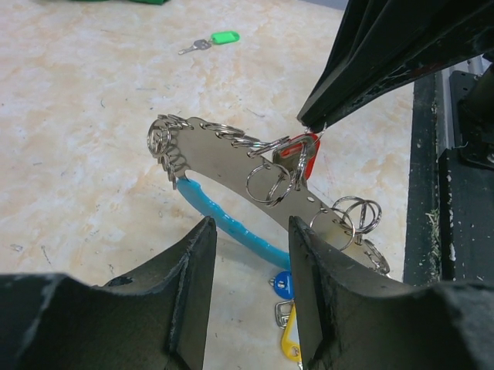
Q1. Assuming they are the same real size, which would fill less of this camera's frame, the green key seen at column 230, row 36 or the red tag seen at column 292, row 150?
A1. the green key

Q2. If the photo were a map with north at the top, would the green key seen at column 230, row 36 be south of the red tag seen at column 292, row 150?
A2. no

